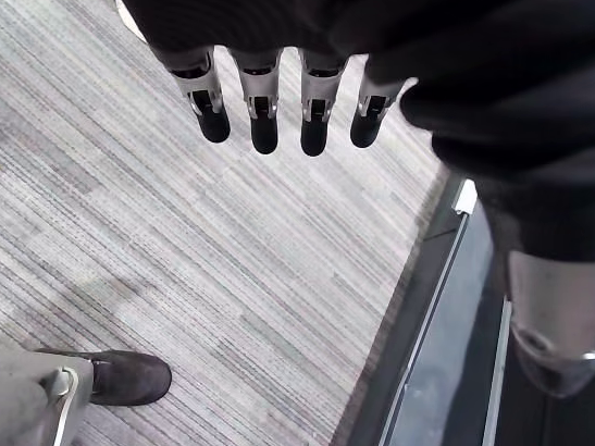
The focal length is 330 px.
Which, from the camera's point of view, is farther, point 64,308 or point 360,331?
point 360,331

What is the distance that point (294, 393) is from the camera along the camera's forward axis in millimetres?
559

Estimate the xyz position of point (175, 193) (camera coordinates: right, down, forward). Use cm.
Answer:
(-21.3, -5.3, 58.8)

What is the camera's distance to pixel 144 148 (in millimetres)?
591

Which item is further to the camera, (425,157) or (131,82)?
(425,157)

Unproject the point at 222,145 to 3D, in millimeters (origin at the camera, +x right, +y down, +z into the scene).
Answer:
(-147, -154, 660)

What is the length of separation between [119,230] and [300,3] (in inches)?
21.41

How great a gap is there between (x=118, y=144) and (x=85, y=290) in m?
0.250

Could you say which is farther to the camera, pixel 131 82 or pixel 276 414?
pixel 131 82

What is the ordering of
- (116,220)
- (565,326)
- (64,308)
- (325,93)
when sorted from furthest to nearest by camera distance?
(116,220), (64,308), (325,93), (565,326)

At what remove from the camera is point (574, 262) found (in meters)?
0.070

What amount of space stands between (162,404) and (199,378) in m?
0.058

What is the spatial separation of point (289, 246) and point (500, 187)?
0.587 m

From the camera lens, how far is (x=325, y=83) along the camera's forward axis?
13.8 cm

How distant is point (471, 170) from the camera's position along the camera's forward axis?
7.2cm

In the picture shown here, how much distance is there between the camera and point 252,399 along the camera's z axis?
0.528 meters

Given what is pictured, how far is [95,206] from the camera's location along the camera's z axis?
52.6 cm

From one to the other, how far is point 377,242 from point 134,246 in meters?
0.499

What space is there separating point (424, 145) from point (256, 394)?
2.635 ft

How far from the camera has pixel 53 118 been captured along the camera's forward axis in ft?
1.785

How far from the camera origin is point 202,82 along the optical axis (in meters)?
0.125

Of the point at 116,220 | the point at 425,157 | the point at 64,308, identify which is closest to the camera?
the point at 64,308

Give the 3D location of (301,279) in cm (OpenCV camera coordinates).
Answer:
(1.0, 10.8, 63.9)
